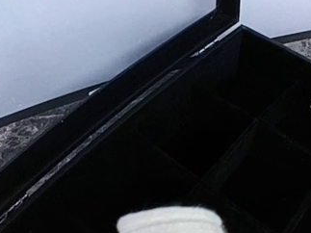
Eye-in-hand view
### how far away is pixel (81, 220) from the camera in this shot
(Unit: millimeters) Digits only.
265

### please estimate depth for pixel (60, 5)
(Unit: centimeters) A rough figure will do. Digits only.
33

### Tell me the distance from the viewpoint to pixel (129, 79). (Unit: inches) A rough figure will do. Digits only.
13

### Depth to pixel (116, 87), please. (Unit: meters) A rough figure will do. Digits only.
0.32

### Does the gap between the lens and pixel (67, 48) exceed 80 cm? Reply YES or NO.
NO

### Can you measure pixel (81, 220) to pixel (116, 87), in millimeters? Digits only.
129

